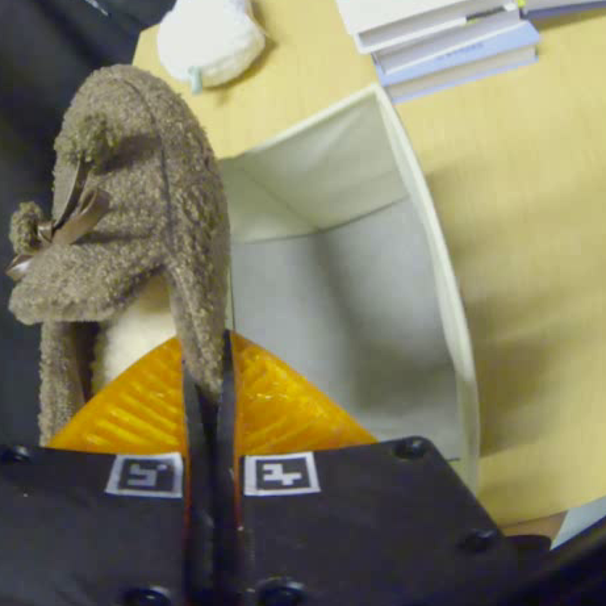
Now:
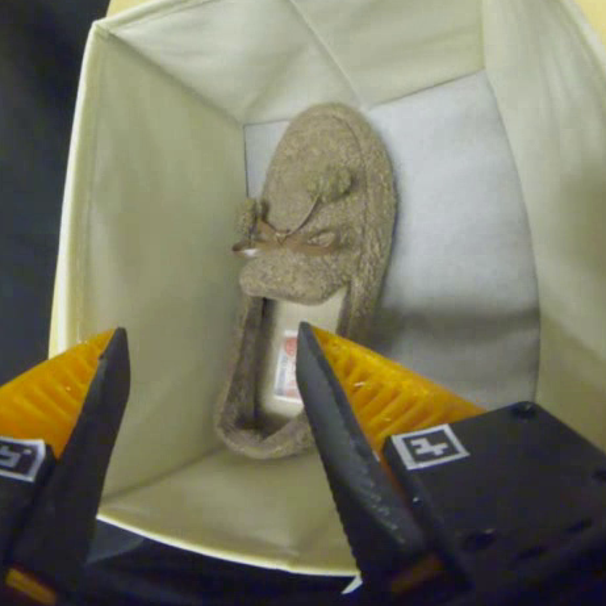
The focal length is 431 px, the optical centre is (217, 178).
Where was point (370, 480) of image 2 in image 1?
on the gripper
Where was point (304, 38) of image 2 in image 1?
[270, 192]
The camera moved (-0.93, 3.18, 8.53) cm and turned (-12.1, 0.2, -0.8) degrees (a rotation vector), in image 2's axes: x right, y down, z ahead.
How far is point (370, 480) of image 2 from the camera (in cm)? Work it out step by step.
In image 1: it moves with the camera, so can't triangulate
Depth ≈ 5.9 cm
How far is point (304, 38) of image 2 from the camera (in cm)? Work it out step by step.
In image 1: (270, 192)
Lens distortion: too large to triangulate
Depth ≈ 21.2 cm
